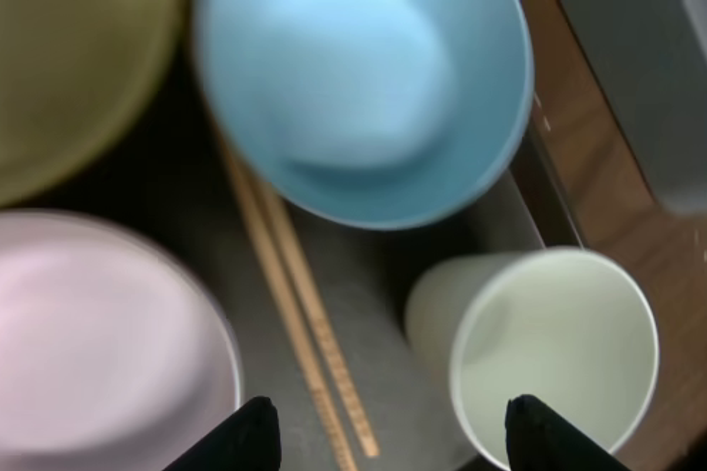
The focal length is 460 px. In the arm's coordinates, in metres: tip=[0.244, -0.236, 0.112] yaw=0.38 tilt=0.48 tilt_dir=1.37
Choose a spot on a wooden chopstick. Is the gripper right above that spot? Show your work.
Wooden chopstick: at (282, 228)
Where the gripper would land: (315, 318)
Gap right in the picture ≈ -0.014 m
Gap up in the picture ≈ 0.039 m
Picture right, in the arm's axes = (cos(yaw), sin(yaw)) = (cos(0.38), sin(0.38)) = (0.929, 0.371)
Picture up, in the arm's axes = (-sin(yaw), cos(yaw)) = (-0.371, 0.929)
Move = gap right × picture right + gap up × picture up = -0.014 × (0.929, 0.371) + 0.039 × (-0.371, 0.929) = (-0.027, 0.031) m
Goal = tip + move = (0.244, -0.236) + (-0.027, 0.031) = (0.217, -0.205) m
Length of the move = √((-0.027)² + 0.031²) = 0.041 m
Lined up (within 0.02 m)? 0.041 ≥ 0.02, so no
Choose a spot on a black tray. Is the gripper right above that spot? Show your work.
Black tray: at (155, 187)
Where the gripper would land: (315, 318)
Gap right in the picture ≈ -0.064 m
Gap up in the picture ≈ 0.056 m
Picture right, in the arm's axes = (cos(yaw), sin(yaw)) = (cos(0.38), sin(0.38)) = (0.929, 0.371)
Picture up, in the arm's axes = (-sin(yaw), cos(yaw)) = (-0.371, 0.929)
Move = gap right × picture right + gap up × picture up = -0.064 × (0.929, 0.371) + 0.056 × (-0.371, 0.929) = (-0.080, 0.028) m
Goal = tip + move = (0.244, -0.236) + (-0.080, 0.028) = (0.164, -0.208) m
Length of the move = √((-0.080)² + 0.028²) = 0.085 m
Lined up (within 0.02 m)? 0.085 ≥ 0.02, so no
